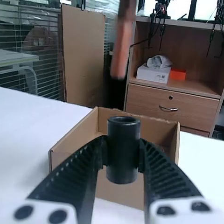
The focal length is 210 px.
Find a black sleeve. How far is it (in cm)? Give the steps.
Pixel: (122, 150)
Endpoints: (121, 184), (124, 116)
Span in the image = √((124 - 121)² + (184 - 116)²) = 68 px
True span ≈ 3.9 cm
Distance from the camera = focal length · true span / span in the image = 210 · 3.9 / 68 = 12.0 cm
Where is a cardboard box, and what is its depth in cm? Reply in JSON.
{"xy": [72, 143], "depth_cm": 28.1}
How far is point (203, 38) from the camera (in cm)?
103.7
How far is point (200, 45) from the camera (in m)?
1.052
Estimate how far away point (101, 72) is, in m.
1.197
